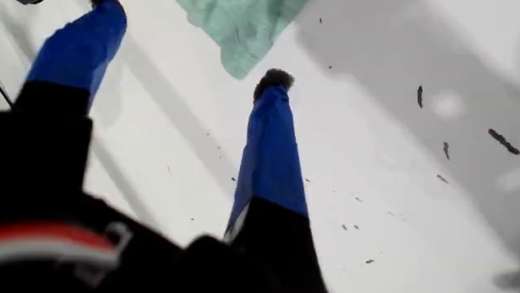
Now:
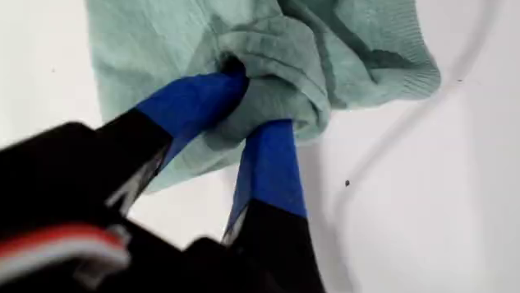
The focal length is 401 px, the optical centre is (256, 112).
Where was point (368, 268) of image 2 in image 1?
out of view
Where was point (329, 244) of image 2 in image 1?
out of view
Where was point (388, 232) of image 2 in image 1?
out of view
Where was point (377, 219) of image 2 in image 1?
out of view
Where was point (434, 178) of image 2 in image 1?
out of view
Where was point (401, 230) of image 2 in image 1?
out of view
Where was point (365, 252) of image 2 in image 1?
out of view
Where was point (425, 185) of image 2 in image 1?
out of view
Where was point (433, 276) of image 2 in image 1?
out of view
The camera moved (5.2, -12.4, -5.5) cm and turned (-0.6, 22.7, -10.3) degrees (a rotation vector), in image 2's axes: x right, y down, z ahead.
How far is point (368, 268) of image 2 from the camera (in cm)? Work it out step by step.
In image 1: out of view, so can't triangulate
Depth ≈ 21.0 cm
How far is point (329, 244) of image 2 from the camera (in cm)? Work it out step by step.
In image 1: out of view, so can't triangulate
Depth ≈ 21.4 cm
